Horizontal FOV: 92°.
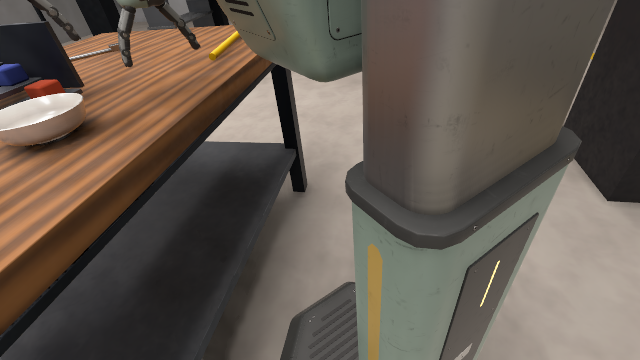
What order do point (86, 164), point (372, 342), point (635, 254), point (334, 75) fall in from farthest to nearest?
point (635, 254), point (86, 164), point (372, 342), point (334, 75)

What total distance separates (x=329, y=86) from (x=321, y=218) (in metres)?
1.822

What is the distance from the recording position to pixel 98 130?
60.7 cm

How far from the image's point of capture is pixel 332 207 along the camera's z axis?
1.636m

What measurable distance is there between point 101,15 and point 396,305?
174.44 inches

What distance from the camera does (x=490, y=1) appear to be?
15.3cm

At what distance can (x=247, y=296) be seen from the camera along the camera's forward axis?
1260 millimetres

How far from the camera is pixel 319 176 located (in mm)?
1865

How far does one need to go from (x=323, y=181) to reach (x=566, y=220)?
1.196 metres

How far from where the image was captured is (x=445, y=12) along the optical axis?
15.7 centimetres

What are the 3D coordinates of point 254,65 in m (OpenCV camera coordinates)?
(-0.197, -0.345, 0.931)

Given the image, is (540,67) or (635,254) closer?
(540,67)

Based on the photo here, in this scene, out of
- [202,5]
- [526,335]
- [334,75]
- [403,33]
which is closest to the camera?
[403,33]

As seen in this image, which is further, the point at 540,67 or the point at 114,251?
the point at 114,251

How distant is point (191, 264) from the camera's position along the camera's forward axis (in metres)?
1.048

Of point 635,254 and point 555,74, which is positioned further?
point 635,254

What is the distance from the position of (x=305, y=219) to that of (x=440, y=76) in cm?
143.8

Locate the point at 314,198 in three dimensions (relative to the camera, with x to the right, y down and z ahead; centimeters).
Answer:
(-3.0, 10.2, 170.8)

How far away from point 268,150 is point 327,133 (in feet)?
2.547

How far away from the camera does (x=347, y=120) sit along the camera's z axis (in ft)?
7.918

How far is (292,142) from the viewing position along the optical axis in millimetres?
1564

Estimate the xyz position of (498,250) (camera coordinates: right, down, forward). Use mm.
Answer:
(173, 69, 300)

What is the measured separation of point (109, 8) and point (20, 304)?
13.808 feet
